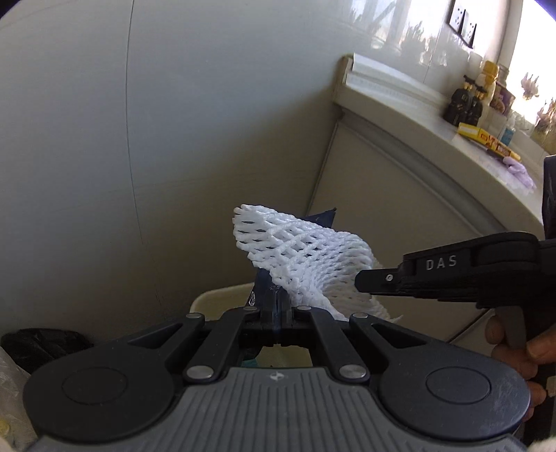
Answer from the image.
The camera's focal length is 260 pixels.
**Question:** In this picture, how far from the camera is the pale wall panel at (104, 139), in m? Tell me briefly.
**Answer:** The pale wall panel at (104, 139) sits 0.265m from the camera.

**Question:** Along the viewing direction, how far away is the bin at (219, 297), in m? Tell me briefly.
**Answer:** In this image, the depth of the bin at (219, 297) is roughly 0.381m.

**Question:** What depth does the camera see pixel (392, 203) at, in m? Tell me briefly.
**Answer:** In camera coordinates, pixel (392, 203) has a depth of 0.306m.

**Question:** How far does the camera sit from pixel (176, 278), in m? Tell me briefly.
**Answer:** Measured from the camera, pixel (176, 278) is 0.502m away.

